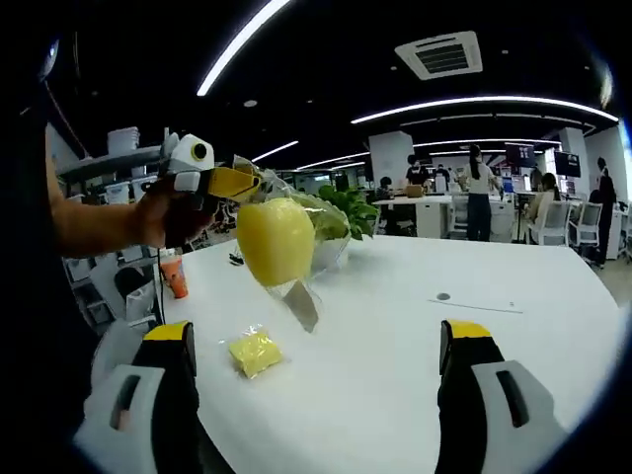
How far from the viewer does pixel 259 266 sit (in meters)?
0.160

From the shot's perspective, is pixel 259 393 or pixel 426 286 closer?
pixel 259 393

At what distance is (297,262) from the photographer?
0.159 metres

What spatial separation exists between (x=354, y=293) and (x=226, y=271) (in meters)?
0.655

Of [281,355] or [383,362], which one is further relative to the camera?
[281,355]

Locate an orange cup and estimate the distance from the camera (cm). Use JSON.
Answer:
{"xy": [176, 277], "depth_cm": 64.3}

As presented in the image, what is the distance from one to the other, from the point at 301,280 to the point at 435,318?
16.37 inches

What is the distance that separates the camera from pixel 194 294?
693mm

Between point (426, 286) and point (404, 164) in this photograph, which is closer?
point (426, 286)

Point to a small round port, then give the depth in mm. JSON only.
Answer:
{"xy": [443, 296], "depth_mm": 487}

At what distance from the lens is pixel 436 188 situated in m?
4.418

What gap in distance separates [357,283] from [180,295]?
678 millimetres

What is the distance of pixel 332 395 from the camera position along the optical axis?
0.262m

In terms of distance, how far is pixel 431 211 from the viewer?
107.76 inches

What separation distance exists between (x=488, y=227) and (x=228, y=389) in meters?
2.835

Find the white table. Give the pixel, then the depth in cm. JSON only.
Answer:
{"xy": [395, 385], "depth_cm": 25.7}

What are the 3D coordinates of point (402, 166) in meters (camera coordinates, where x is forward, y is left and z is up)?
(4.830, -2.172, 1.714)

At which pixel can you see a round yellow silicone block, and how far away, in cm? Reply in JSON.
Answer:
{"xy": [275, 240], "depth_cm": 15.2}

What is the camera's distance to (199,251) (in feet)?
4.946

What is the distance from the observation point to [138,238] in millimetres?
220

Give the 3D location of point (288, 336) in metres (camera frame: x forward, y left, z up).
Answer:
(0.441, 0.067, -0.240)

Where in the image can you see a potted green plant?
(345, 207)
